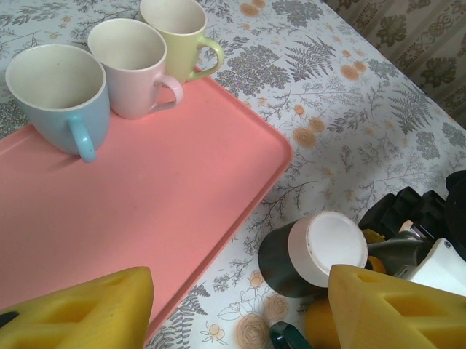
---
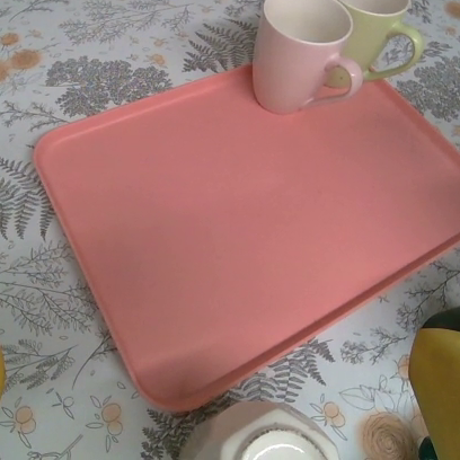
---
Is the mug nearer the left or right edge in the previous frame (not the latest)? Left
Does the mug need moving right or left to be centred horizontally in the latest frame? Left
